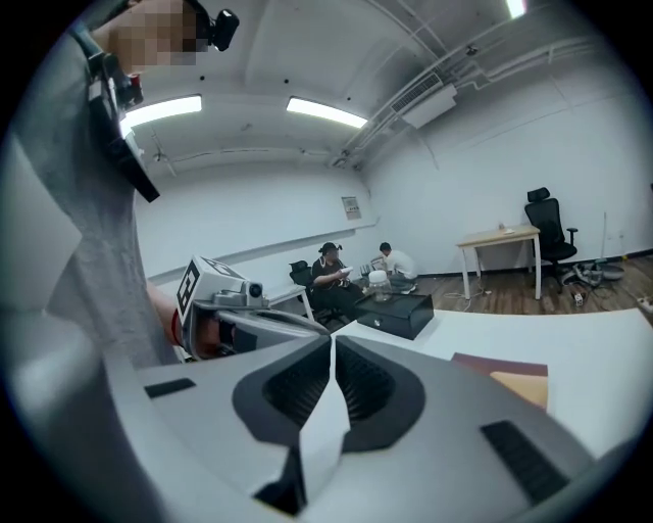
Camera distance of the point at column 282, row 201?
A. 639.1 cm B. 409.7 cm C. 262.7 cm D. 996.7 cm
C.
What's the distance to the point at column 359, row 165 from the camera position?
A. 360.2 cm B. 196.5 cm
A.
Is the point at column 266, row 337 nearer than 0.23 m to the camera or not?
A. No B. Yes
B.
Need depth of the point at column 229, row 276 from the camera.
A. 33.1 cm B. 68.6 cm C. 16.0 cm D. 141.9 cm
C.
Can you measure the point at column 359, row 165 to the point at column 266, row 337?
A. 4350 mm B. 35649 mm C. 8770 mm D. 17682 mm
A.
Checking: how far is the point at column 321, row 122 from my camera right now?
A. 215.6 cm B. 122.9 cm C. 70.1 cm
A.
